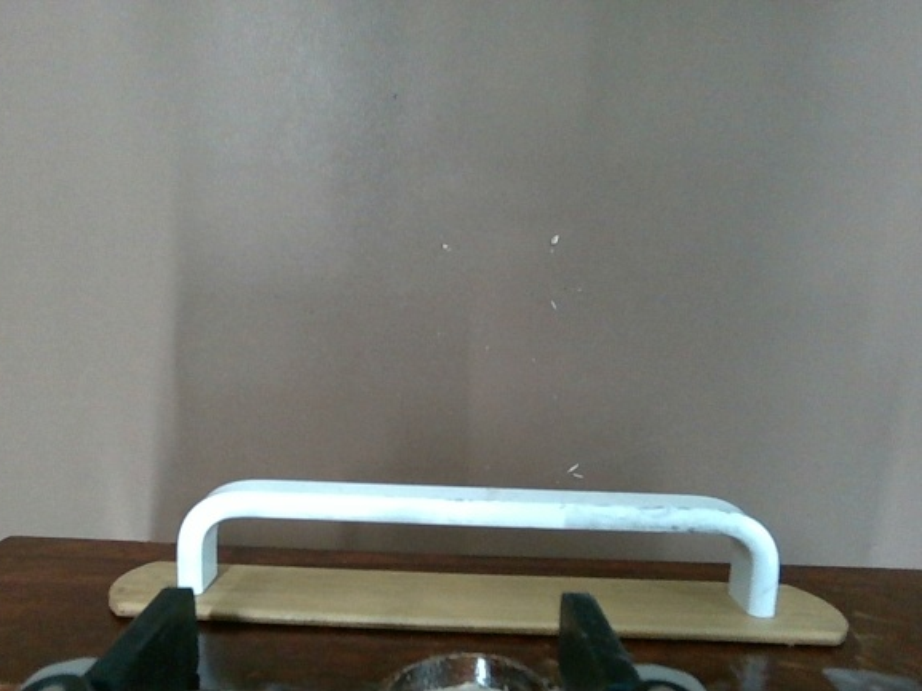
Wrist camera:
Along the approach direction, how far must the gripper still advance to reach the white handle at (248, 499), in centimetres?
2.9 centimetres
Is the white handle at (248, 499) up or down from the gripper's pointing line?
up
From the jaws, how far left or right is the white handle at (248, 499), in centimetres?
4.1 centimetres to the left
